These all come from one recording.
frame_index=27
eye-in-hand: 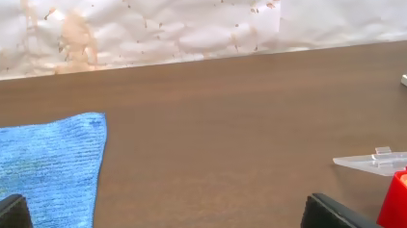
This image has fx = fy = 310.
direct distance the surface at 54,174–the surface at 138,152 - 10.3 centimetres
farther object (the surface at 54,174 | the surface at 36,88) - The surface at 36,88
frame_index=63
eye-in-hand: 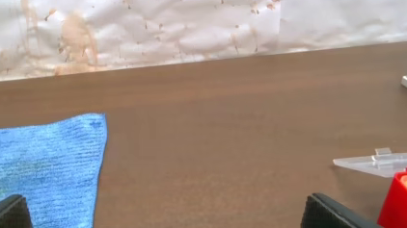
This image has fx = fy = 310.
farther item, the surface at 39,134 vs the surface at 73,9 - The surface at 73,9
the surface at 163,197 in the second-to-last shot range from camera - 32.9 centimetres
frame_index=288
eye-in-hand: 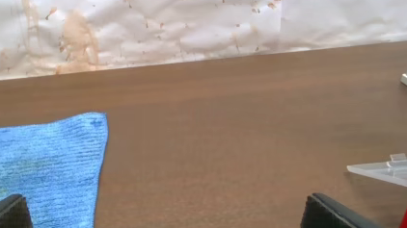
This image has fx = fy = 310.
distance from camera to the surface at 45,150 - 38.6 centimetres
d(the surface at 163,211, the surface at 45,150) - 18.7 centimetres
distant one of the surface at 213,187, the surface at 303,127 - The surface at 303,127
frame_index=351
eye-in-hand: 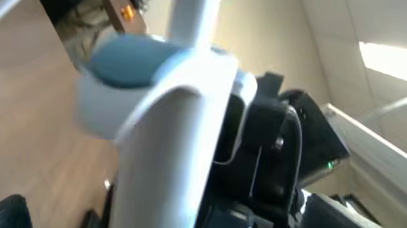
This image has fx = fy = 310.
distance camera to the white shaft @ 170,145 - 8.1 centimetres
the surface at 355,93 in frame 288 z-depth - 51.1 centimetres
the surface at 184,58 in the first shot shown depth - 62.7 centimetres
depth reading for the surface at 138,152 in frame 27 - 39.0 centimetres
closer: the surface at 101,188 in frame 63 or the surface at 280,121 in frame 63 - The surface at 101,188 in frame 63
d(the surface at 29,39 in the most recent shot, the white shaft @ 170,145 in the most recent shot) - 72.3 centimetres
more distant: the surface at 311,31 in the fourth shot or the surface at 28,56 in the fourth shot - The surface at 311,31 in the fourth shot
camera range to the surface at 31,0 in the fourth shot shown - 75.2 centimetres
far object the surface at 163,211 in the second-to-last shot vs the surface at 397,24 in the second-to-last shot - The surface at 397,24 in the second-to-last shot
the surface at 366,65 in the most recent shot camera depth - 390.3 centimetres
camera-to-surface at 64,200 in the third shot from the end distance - 32.0 centimetres
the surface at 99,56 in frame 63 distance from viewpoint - 59.0 centimetres
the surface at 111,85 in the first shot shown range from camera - 54.3 centimetres
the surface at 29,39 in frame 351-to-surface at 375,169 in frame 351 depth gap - 321.3 centimetres
